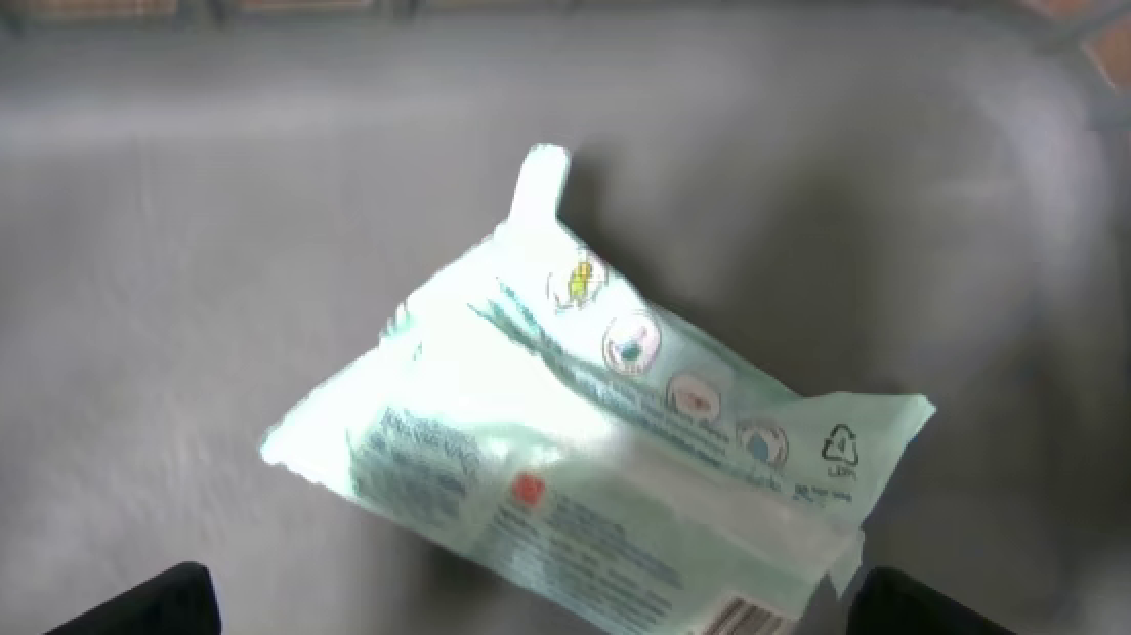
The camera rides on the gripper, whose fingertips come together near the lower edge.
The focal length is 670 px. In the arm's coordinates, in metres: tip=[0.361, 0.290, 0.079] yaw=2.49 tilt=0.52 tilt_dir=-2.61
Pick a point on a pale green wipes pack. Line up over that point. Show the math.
Pale green wipes pack: at (550, 429)
Spot straight below the gripper: (488, 550)
Offset right in the image ≈ 0.010 m
Offset up in the image ≈ 0.024 m
Image right, in the arm's axes = (cos(yaw), sin(yaw)) = (cos(2.49), sin(2.49)) = (-0.795, 0.606)
Image up, in the arm's axes = (-sin(yaw), cos(yaw)) = (-0.606, -0.795)
Move = offset right · image right + offset up · image up = 0.010 · (-0.795, 0.606) + 0.024 · (-0.606, -0.795) = (-0.022, -0.013) m
Goal = tip + move = (0.361, 0.290) + (-0.022, -0.013) = (0.339, 0.277) m
Length of the move = √((-0.022)² + (-0.013)²) = 0.026 m
Already lined up (within 0.02 m)? 0.026 ≥ 0.02, so no
